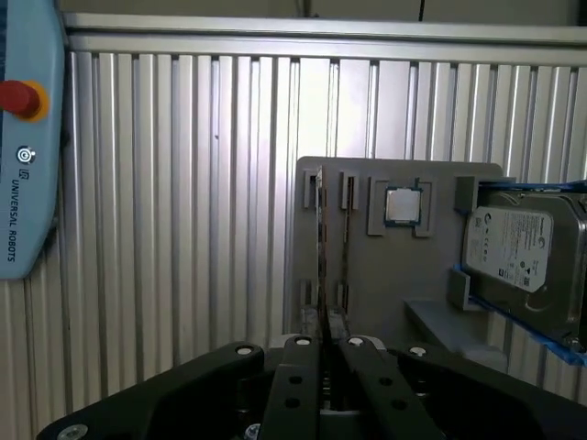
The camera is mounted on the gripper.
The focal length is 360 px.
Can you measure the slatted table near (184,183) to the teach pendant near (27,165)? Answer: Around 14.2 cm
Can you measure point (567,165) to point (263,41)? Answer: Around 32.8 cm
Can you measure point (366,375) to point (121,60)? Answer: Around 37.8 cm
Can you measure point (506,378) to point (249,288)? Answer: Around 30.3 cm
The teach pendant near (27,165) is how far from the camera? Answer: Around 33.5 cm
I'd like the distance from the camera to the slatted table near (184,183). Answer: Around 36.7 cm
